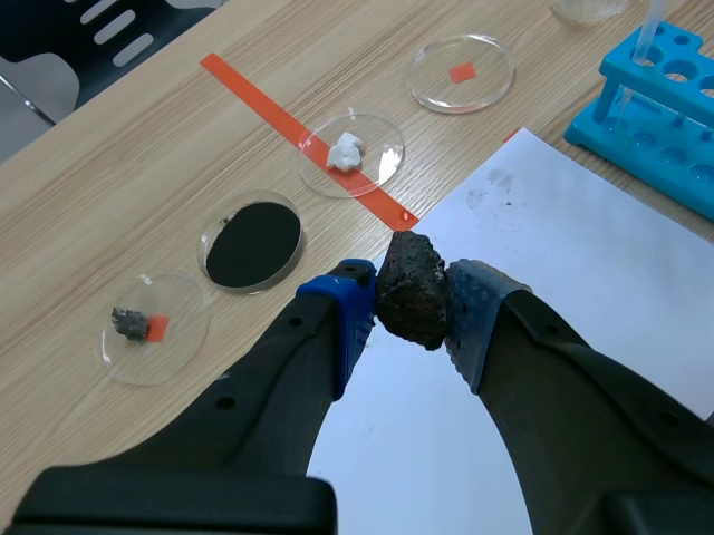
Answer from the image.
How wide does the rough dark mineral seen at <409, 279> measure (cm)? Somewhere near 2.1 centimetres.
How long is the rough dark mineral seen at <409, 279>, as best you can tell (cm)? It comes to about 3.6 centimetres.
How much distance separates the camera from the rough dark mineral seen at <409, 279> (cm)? I'd say 13.1 centimetres.
